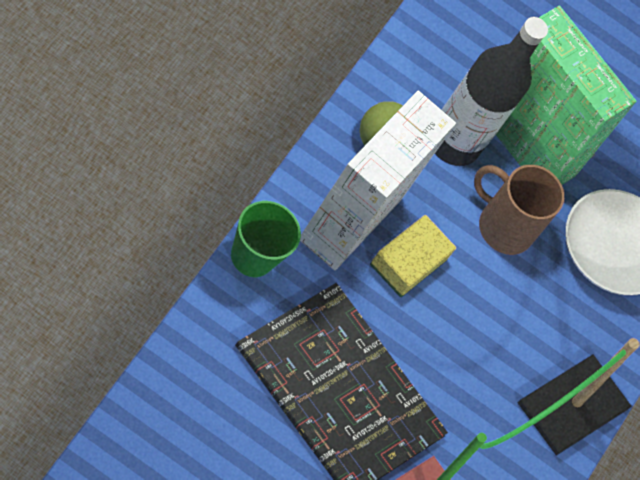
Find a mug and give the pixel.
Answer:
(518, 207)

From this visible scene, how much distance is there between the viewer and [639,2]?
3899mm

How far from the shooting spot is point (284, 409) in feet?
11.317

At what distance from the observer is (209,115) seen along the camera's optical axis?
457.7cm

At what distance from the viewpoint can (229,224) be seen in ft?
14.760

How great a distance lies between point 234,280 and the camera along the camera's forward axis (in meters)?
3.515

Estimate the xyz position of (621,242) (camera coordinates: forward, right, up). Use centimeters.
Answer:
(370.9, 40.0, -0.3)

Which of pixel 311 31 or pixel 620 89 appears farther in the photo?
pixel 311 31

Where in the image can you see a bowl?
(607, 240)

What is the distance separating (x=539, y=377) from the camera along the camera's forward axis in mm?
3585

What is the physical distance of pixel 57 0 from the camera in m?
4.587

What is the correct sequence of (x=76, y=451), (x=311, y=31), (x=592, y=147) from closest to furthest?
(x=76, y=451) → (x=592, y=147) → (x=311, y=31)

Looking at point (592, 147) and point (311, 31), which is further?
point (311, 31)

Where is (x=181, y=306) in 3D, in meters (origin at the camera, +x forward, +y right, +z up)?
(3.476, -0.172, -0.083)

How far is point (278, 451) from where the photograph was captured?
3.429 m

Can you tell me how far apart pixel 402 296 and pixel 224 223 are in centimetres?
96.4

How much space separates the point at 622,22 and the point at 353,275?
23.45 inches

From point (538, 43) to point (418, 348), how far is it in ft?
1.371

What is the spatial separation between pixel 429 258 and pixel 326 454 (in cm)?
30.6
